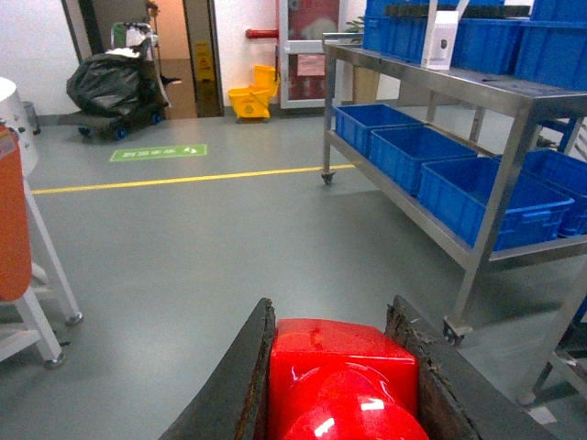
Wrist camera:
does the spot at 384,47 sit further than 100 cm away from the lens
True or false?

true

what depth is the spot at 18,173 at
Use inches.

38.5

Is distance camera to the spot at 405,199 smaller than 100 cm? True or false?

false

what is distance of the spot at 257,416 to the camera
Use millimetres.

63

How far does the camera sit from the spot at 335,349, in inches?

3.1

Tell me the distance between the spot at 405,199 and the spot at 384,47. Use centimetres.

84.4

